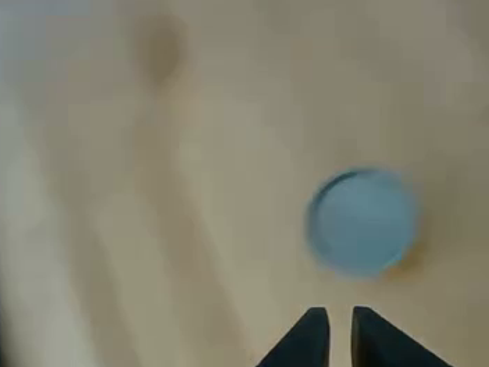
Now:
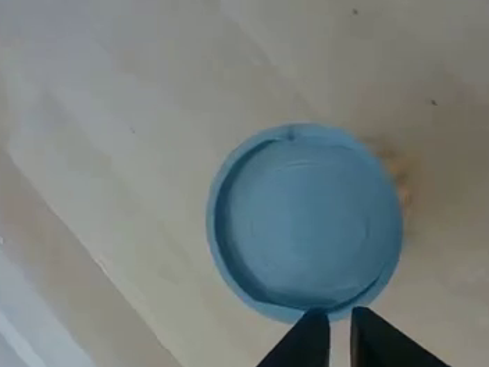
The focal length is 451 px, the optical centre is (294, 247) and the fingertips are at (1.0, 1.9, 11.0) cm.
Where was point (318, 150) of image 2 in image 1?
[376, 182]
